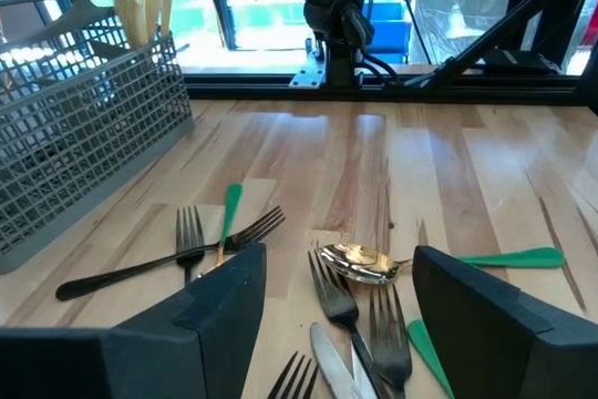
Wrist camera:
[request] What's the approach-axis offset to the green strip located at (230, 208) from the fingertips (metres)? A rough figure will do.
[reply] Approximately 0.26 metres
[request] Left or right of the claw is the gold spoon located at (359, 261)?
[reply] Right
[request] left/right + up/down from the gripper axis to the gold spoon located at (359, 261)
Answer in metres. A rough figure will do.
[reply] Right 0.03 metres, then down 0.09 metres
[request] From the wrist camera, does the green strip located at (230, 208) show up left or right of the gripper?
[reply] Left
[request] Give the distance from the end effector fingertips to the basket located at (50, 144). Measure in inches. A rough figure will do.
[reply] Approximately 14 inches
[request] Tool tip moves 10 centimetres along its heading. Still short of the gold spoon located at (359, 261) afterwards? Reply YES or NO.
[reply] YES
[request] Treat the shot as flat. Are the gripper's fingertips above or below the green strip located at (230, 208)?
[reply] Below
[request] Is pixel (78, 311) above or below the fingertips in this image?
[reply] Below
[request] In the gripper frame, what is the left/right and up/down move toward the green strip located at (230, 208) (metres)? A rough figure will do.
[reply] Left 0.09 metres, then down 0.08 metres
